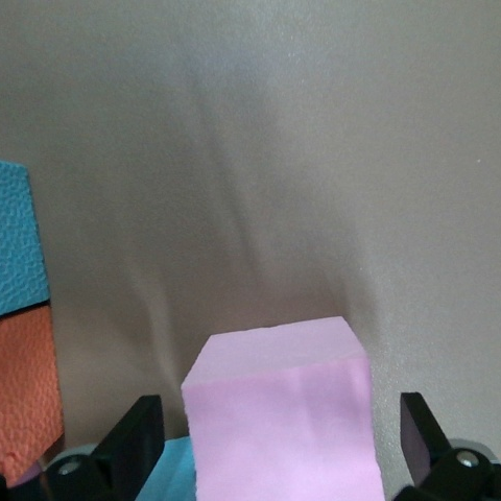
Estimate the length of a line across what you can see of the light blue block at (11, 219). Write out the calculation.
Physical span ≈ 6.2 cm
Endpoints: (11, 163), (11, 312)
Apparent span = 312 − 163 = 149 px
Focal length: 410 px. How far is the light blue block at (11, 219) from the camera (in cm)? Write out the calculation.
Depth = focal length × physical span / apparent span = 410 × 6.2 / 149 = 17.1 cm
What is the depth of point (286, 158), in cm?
18.7
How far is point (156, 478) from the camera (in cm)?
16.1
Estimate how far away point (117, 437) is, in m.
0.12
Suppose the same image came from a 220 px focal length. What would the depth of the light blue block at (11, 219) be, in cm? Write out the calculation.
Depth = focal length × physical span / apparent span = 220 × 6.2 / 149 = 9.2 cm
